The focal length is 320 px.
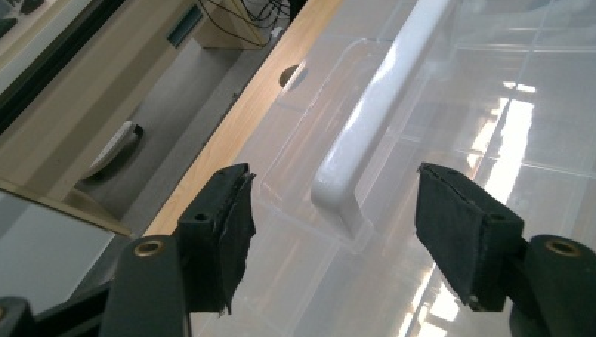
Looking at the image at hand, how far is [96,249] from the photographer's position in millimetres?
1346

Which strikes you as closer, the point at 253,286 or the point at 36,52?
the point at 253,286

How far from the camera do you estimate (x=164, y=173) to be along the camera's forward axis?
1.57 meters

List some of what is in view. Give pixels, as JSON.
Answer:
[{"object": "white handle", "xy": [388, 95]}]

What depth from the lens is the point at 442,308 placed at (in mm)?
267

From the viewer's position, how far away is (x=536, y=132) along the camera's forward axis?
30.2 centimetres

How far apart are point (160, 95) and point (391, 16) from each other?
1.81 metres

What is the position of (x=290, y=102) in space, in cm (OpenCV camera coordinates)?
(-1.1, -10.0, 49.0)

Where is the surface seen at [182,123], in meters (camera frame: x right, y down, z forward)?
(-0.613, -0.239, 1.711)

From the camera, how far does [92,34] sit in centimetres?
89.5

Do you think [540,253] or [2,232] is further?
[2,232]

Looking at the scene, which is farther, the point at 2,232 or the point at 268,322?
the point at 2,232

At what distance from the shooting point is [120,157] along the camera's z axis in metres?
1.82

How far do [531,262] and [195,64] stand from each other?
2.13 m

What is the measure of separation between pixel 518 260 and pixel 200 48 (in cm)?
224.0

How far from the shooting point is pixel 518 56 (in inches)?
13.80

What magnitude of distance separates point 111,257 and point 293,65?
1313 millimetres

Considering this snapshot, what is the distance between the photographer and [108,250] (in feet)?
4.55
